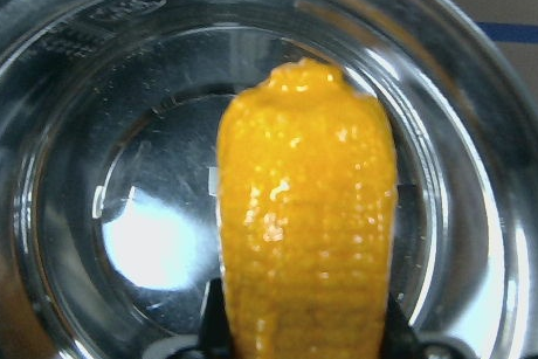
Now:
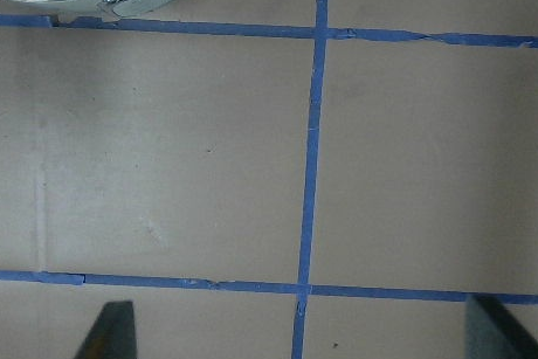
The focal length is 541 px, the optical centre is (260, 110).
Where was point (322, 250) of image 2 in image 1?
out of view
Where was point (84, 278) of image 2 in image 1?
out of view
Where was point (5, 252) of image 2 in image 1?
out of view
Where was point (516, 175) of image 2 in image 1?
out of view
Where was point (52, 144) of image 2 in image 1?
out of view
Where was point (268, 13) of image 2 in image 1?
out of view
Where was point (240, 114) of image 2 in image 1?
out of view
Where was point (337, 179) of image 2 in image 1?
out of view
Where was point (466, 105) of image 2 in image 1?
out of view
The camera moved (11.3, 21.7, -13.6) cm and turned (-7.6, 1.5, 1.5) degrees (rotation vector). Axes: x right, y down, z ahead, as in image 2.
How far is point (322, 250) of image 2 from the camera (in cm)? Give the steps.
Match in image 1: out of view, so can't triangulate
Estimated depth ≈ 50.0 cm
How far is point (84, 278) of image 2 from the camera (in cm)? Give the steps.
Match in image 1: out of view, so can't triangulate
Estimated depth ≈ 50.8 cm
